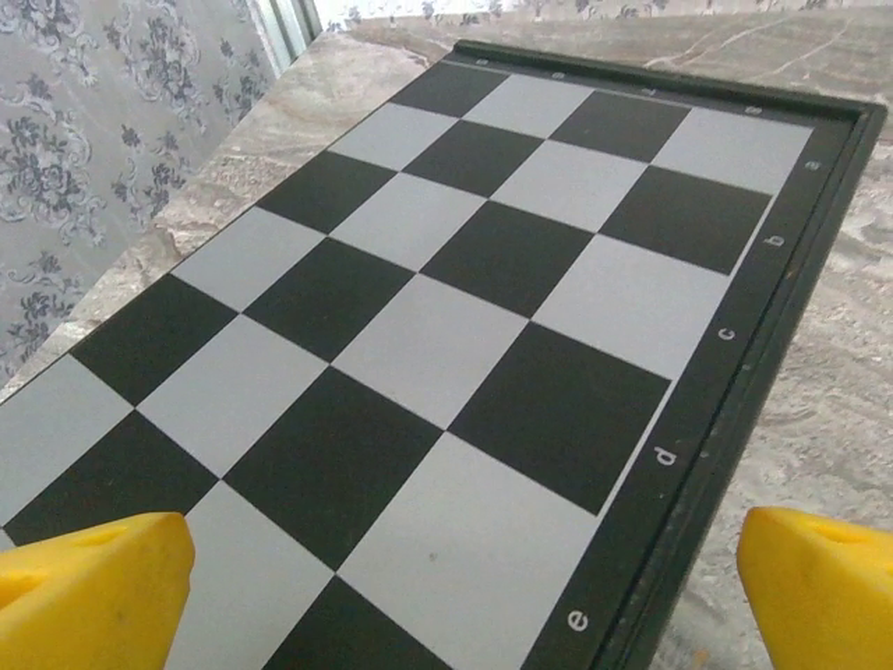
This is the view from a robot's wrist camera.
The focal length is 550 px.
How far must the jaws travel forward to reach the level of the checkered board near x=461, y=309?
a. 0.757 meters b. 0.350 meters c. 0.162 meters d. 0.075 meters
d. 0.075 meters
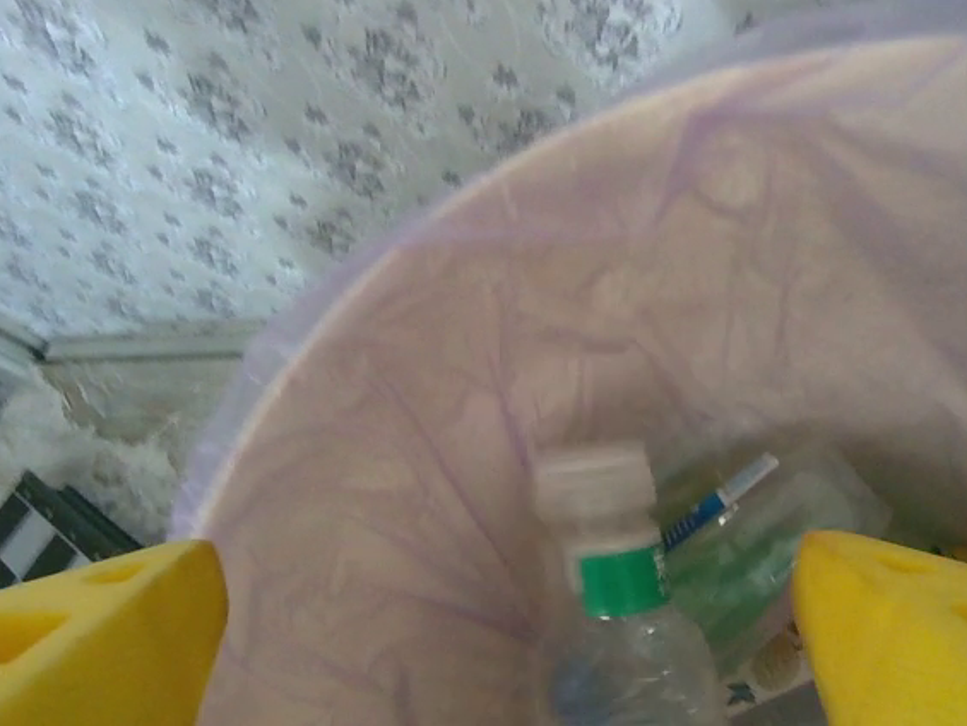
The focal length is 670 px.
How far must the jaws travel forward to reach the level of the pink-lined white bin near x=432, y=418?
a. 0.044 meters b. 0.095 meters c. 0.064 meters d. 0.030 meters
b. 0.095 meters
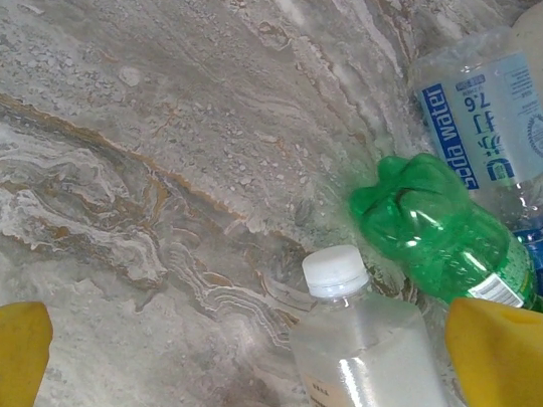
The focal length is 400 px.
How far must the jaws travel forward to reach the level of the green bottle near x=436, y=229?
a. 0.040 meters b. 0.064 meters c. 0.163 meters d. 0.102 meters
d. 0.102 meters
